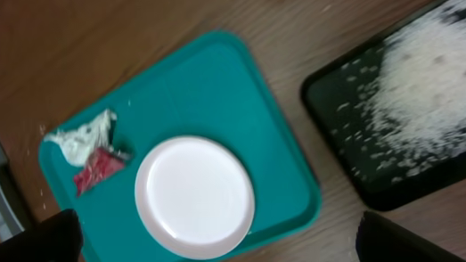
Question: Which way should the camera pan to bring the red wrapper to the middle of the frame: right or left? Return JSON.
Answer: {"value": "left"}

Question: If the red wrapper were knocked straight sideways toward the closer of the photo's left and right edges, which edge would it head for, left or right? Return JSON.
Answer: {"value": "left"}

